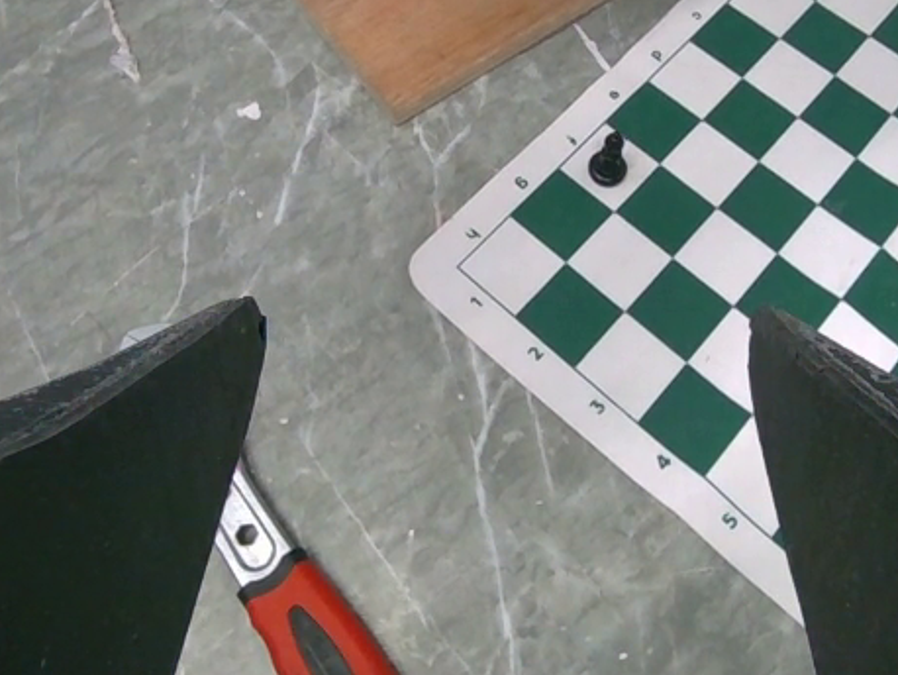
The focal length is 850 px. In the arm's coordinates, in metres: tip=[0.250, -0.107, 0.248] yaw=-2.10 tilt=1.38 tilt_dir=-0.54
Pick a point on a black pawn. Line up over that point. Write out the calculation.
Black pawn: pixel (610, 159)
Where the gripper would land: (505, 532)
Offset right in the image ≈ 0.047 m
Offset up in the image ≈ 0.171 m
Image right, in the arm's axes = (cos(yaw), sin(yaw)) = (cos(-2.10), sin(-2.10)) = (-0.505, -0.863)
Image up, in the arm's axes = (-sin(yaw), cos(yaw)) = (0.863, -0.505)
Move = offset right × image right + offset up × image up = 0.047 × (-0.505, -0.863) + 0.171 × (0.863, -0.505) = (0.124, -0.127) m
Target = tip + move = (0.250, -0.107) + (0.124, -0.127) = (0.374, -0.234) m
Length of the move = √(0.124² + (-0.127)²) = 0.177 m
Lined up before moving (within 0.02 m)? 0.177 ≥ 0.02, so no
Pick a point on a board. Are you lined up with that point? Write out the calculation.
Board: pixel (889, 179)
Where the gripper would land: (505, 532)
Offset right in the image ≈ 0.193 m
Offset up in the image ≈ 0.174 m
Image right, in the arm's axes = (cos(yaw), sin(yaw)) = (cos(-2.10), sin(-2.10)) = (-0.505, -0.863)
Image up, in the arm's axes = (-sin(yaw), cos(yaw)) = (0.863, -0.505)
Move = offset right × image right + offset up × image up = 0.193 × (-0.505, -0.863) + 0.174 × (0.863, -0.505) = (0.053, -0.254) m
Target = tip + move = (0.250, -0.107) + (0.053, -0.254) = (0.303, -0.361) m
Length of the move = √(0.053² + (-0.254)²) = 0.259 m
Lined up (within 0.02 m)? 0.259 ≥ 0.02, so no
